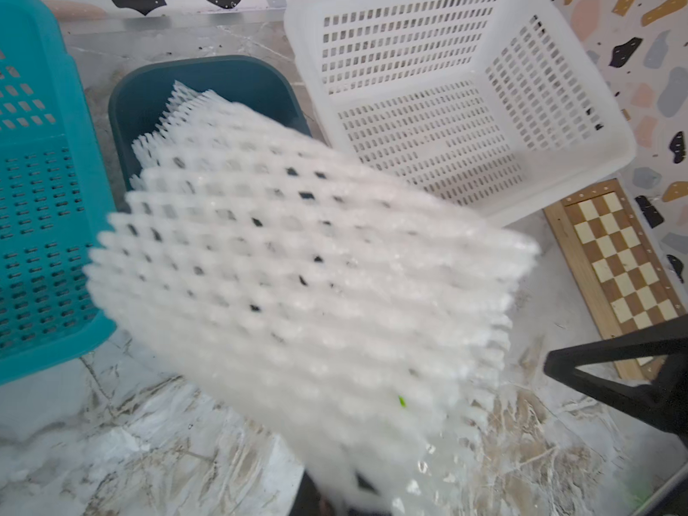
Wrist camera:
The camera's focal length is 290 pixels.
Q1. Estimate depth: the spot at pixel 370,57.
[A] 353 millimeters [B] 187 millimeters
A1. A

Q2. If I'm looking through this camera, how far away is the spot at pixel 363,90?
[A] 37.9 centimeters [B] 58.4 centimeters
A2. A

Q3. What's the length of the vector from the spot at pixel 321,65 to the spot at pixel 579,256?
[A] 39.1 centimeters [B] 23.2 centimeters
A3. A

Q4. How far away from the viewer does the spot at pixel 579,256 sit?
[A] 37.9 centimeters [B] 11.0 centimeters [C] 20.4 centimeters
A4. A

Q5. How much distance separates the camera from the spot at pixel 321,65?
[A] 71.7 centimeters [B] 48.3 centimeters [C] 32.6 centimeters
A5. C

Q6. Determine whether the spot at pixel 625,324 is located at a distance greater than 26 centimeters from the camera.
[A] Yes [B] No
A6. A

